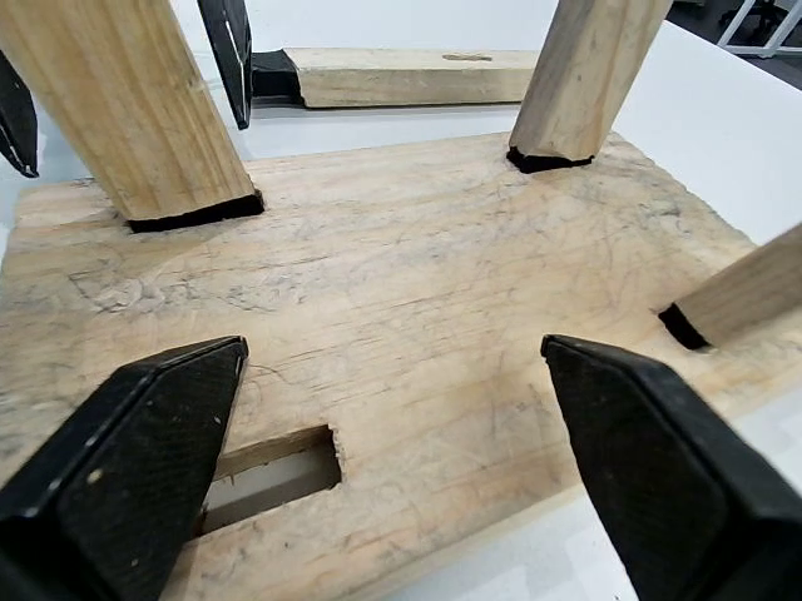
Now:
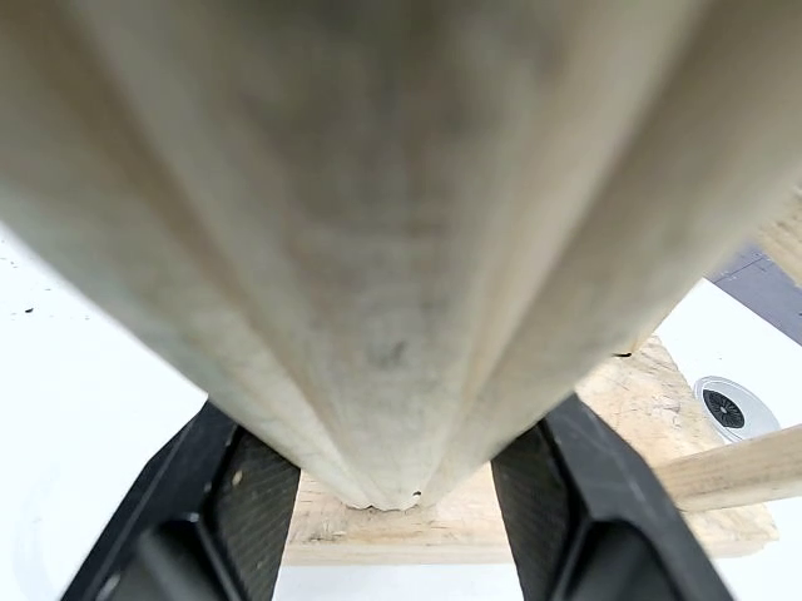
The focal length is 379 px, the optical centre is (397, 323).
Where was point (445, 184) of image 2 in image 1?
out of view
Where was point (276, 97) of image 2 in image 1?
out of view
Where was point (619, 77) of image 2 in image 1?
out of view
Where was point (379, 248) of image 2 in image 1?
out of view
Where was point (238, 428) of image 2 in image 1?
on the gripper
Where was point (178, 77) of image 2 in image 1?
out of view
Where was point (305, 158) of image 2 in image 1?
out of view
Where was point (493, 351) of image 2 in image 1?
out of view
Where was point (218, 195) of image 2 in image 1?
out of view
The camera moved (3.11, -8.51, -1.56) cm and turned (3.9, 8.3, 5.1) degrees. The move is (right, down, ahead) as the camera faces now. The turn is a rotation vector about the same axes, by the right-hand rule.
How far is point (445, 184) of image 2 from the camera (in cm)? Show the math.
Same point in image 1: out of view, so can't triangulate
Depth by eye ≈ 3.4 cm
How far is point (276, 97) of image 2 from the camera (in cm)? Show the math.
Same point in image 1: out of view, so can't triangulate
Depth by eye ≈ 2.9 cm
